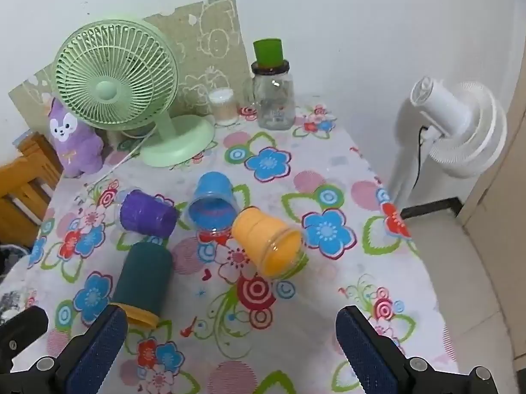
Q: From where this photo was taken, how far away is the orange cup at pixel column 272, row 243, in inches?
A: 11.6
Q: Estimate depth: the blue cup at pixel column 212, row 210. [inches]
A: 15.4
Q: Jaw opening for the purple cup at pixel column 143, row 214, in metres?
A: 0.059
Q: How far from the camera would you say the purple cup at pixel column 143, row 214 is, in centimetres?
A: 37.8
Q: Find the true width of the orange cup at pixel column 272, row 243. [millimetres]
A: 60
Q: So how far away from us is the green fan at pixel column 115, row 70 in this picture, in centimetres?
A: 30.1
